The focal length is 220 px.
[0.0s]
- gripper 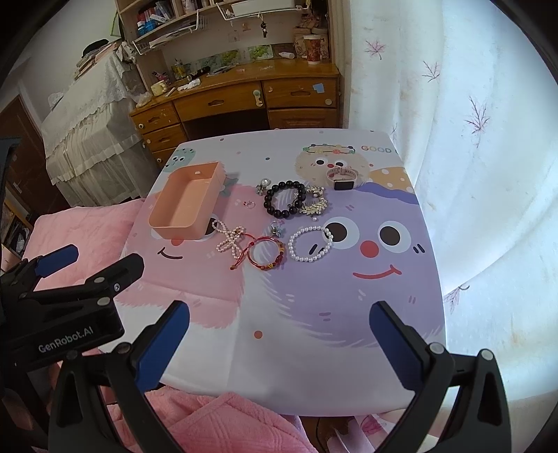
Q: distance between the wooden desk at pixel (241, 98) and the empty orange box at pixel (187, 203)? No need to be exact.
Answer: As the crow flies, the wooden desk at pixel (241, 98) to the empty orange box at pixel (187, 203) is 0.72 m.
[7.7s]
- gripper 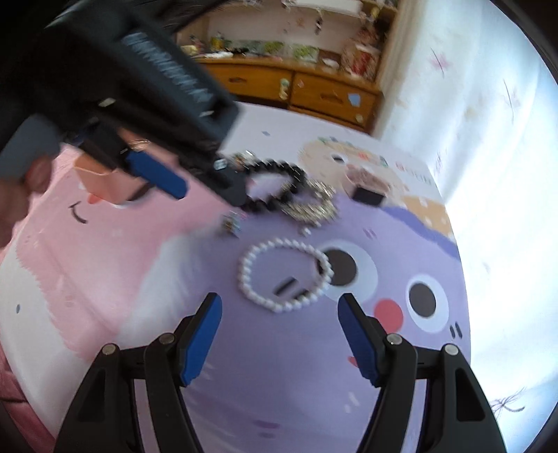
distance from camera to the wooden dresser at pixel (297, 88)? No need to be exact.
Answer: The wooden dresser at pixel (297, 88) has a depth from the camera of 0.70 m.
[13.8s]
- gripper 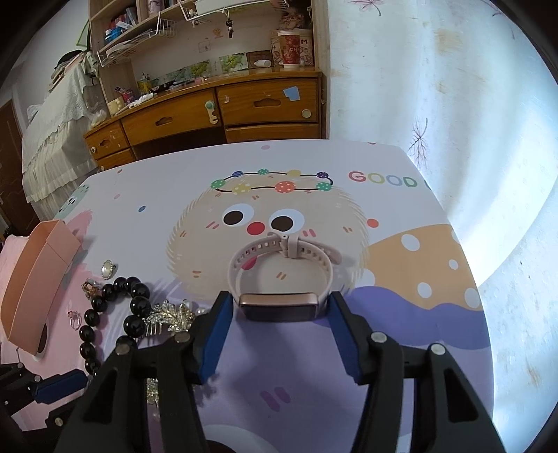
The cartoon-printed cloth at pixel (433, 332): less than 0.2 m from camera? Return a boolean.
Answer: True
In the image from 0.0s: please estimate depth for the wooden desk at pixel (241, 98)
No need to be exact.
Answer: The camera sees the wooden desk at pixel (241, 98) at a depth of 0.85 m.
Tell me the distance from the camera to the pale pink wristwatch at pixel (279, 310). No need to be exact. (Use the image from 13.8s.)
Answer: The range from the camera to the pale pink wristwatch at pixel (279, 310) is 0.11 m.
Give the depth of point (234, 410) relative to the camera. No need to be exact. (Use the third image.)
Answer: Point (234, 410) lies at roughly 0.09 m from the camera.
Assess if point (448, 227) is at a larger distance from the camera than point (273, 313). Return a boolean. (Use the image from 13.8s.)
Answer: True
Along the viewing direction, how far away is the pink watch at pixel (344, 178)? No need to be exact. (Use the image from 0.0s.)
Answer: The z-distance from the camera to the pink watch at pixel (344, 178) is 0.43 m.
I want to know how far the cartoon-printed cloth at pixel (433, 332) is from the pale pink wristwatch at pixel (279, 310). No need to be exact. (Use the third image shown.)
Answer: The pale pink wristwatch at pixel (279, 310) lies at a distance from the cartoon-printed cloth at pixel (433, 332) of about 0.10 m.
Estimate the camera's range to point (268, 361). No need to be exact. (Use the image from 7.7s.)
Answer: The camera sees point (268, 361) at a depth of 0.13 m.
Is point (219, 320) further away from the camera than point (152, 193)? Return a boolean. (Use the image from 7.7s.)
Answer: False
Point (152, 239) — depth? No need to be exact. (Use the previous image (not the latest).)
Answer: Looking through the camera, point (152, 239) is about 0.18 m away.
